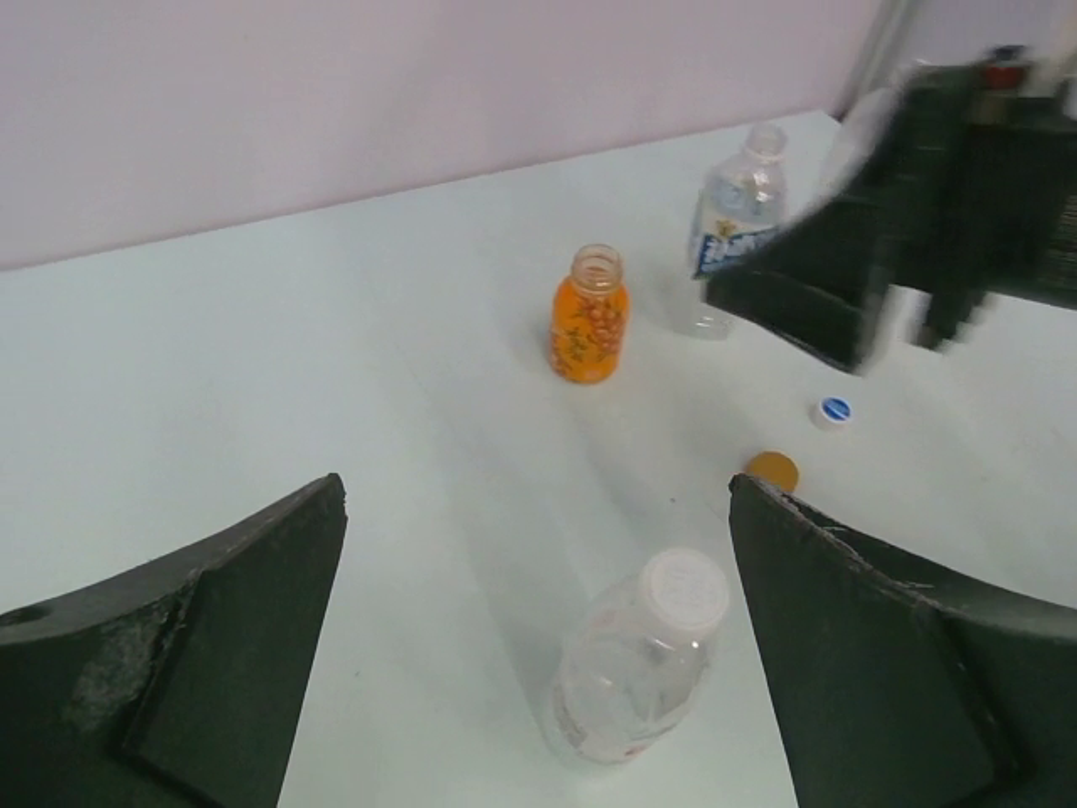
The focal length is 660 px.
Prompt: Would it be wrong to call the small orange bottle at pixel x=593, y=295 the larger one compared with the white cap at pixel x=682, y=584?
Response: No

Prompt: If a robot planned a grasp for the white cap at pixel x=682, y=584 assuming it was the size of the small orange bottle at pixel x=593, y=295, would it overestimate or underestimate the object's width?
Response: Overestimate

